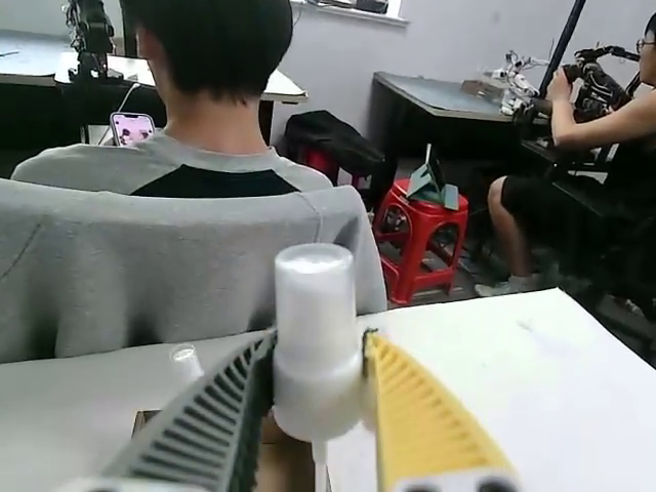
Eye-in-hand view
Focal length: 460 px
depth to pixel 41,243	41cm
foreground pick, pixel 453,169 vs pixel 109,207	Pixel 109,207
farthest of pixel 69,403 and pixel 456,100	Pixel 456,100
